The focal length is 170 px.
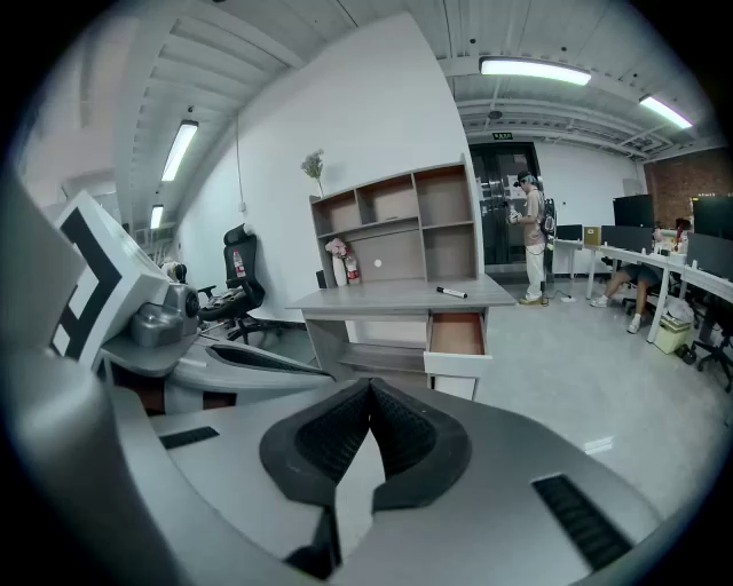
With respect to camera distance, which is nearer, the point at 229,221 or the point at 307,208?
the point at 307,208

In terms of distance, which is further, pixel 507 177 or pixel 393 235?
pixel 507 177

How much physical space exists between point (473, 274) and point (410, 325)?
0.493m

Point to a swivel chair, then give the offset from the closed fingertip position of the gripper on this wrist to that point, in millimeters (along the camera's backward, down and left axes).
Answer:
(235,292), offset (-1147, -65, 1125)

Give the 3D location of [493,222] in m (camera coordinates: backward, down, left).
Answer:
(-2.792, -1.379, -2.393)

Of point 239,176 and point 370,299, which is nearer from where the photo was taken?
point 370,299

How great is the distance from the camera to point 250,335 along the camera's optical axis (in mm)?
1779

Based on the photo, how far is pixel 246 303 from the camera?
130.8cm

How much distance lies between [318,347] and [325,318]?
0.244 metres

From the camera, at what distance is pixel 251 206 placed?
140.3 centimetres

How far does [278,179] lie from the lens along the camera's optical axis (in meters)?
1.191

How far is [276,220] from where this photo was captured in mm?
1320

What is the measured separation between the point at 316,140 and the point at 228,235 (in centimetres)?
130.4

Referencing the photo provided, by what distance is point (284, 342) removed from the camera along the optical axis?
5.026 ft

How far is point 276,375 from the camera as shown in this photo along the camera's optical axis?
0.087 m

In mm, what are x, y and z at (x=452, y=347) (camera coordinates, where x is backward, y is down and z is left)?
(-554, 187, -291)

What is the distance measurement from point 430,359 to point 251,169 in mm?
2094

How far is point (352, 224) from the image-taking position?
1.049 meters
